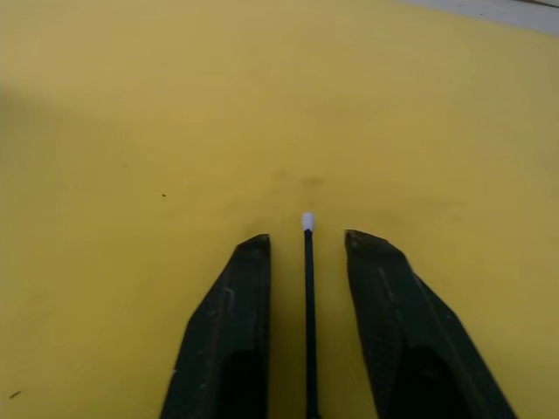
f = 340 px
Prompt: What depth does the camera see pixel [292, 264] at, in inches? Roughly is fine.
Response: 4 inches

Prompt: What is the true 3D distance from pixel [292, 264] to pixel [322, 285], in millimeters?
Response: 10 millimeters

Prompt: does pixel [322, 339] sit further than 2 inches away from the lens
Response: yes

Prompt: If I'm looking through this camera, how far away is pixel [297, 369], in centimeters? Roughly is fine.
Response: 8 centimeters

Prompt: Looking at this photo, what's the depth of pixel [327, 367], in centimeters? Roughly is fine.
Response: 8 centimeters

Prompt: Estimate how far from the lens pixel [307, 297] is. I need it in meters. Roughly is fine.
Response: 0.09 meters

